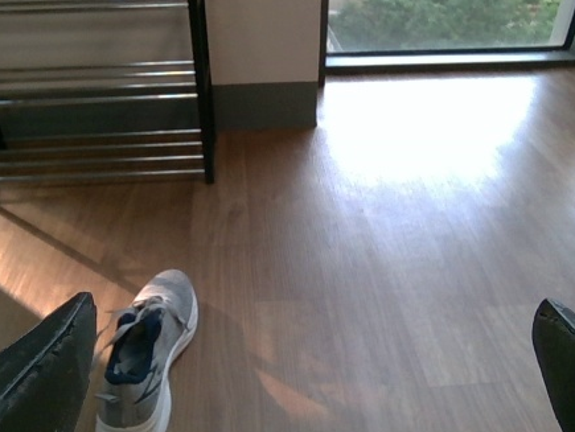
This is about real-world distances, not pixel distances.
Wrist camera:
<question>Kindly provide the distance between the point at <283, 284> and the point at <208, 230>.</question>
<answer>About 7.7 inches.</answer>
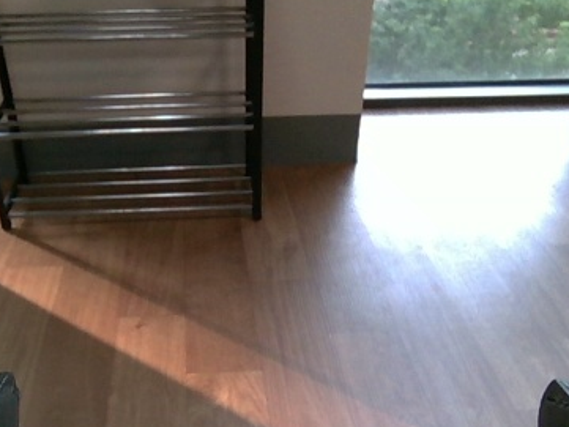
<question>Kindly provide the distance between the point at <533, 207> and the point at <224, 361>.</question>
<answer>About 29.4 inches.</answer>
